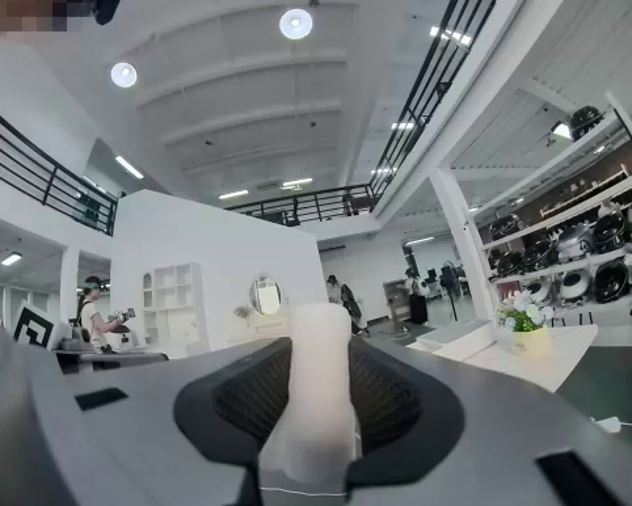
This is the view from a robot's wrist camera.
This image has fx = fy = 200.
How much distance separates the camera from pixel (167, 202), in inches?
Its depth is about 127.0in.
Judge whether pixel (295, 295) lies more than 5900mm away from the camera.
no
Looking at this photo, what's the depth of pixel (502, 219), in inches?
Depth: 71.9in.
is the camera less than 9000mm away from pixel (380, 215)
yes
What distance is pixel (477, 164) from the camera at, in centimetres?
Approximately 283.0cm.
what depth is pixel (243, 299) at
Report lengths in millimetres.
2904mm, roughly.
